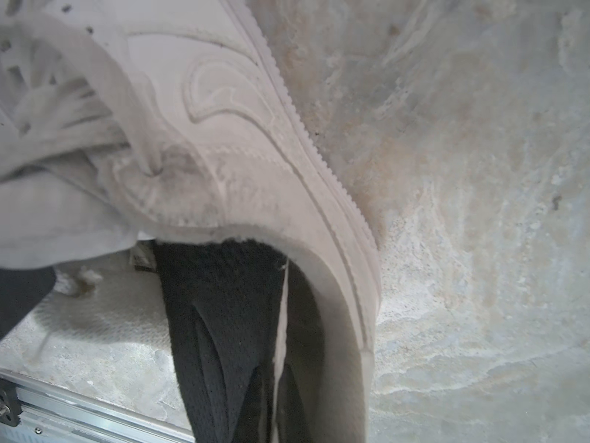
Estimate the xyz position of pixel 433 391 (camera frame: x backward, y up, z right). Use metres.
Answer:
(-0.207, -0.129, 0.111)

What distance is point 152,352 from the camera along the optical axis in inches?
9.15

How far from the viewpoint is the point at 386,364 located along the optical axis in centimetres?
20.5

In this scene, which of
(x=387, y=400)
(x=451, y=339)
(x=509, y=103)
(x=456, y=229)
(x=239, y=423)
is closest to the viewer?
(x=239, y=423)

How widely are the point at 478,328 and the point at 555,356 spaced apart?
53mm

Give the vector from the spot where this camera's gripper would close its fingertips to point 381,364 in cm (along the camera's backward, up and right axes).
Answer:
(-11.4, -5.4, 7.9)

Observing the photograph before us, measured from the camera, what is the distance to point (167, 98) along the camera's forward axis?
0.07 metres

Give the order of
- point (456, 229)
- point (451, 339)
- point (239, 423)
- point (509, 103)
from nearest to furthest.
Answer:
1. point (239, 423)
2. point (509, 103)
3. point (456, 229)
4. point (451, 339)

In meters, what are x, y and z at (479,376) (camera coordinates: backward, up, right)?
(-0.199, -0.110, 0.140)

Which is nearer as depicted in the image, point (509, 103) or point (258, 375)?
point (258, 375)

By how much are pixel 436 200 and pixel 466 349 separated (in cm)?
11.1

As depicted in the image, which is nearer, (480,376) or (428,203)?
(428,203)

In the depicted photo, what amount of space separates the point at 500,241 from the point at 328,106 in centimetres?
13.5

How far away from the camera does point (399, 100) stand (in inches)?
6.13

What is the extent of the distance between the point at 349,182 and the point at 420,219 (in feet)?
0.17

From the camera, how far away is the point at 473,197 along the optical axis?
0.17m

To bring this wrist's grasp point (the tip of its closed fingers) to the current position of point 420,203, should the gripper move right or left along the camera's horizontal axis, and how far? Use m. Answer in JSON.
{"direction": "right", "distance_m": 0.089}

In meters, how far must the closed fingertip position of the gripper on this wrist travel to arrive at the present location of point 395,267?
0.12

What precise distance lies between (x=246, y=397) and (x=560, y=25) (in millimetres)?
211

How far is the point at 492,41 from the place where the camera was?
0.476 ft

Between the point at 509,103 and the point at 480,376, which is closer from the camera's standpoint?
the point at 509,103

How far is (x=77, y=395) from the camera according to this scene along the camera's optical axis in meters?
0.27

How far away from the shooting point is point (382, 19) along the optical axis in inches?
5.75

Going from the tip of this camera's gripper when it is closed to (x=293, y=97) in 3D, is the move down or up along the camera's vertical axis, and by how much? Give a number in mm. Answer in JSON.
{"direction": "up", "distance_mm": 127}

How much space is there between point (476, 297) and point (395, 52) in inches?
6.17

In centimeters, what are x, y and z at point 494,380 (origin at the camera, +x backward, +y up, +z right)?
(-19.9, -11.2, 15.0)

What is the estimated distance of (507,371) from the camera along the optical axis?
0.20 meters
